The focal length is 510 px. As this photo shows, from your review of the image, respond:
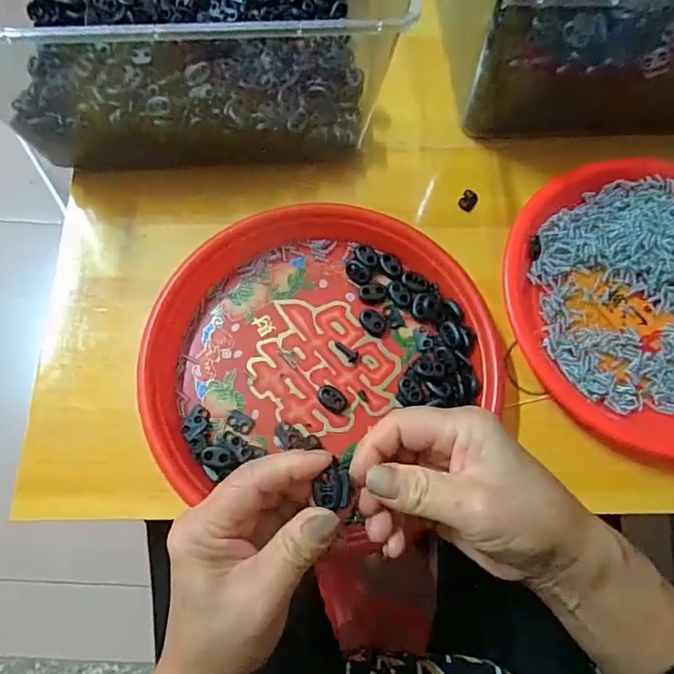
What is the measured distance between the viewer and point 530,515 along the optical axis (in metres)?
0.230

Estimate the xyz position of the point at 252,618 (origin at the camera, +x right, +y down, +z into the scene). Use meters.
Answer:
(-0.036, 0.121, 0.220)

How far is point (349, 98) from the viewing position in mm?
413

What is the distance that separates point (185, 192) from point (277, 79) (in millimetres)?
131

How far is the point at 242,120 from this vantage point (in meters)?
0.368

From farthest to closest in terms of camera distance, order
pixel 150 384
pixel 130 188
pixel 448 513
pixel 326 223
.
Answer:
pixel 130 188 > pixel 326 223 > pixel 150 384 > pixel 448 513

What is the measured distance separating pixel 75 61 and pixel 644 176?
0.454 meters

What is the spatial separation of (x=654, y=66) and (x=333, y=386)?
12.82 inches

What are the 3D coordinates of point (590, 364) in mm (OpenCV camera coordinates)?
(183, 20, 369)

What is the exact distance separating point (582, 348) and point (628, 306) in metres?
0.055

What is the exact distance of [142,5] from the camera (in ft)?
1.356

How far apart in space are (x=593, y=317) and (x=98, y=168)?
0.408 m

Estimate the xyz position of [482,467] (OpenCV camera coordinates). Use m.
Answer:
(0.069, 0.062, 0.242)

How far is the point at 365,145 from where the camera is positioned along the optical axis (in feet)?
1.429

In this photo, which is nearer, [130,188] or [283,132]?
[283,132]

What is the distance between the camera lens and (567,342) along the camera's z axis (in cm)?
37.4

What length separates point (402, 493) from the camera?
0.801 feet

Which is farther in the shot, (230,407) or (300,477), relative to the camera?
(230,407)

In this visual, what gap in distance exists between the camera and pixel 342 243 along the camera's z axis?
39.8 centimetres

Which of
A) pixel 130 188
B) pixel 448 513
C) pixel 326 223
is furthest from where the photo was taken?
pixel 130 188

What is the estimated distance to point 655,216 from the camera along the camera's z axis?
0.394m

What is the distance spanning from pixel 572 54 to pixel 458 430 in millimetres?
290

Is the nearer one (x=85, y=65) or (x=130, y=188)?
(x=85, y=65)
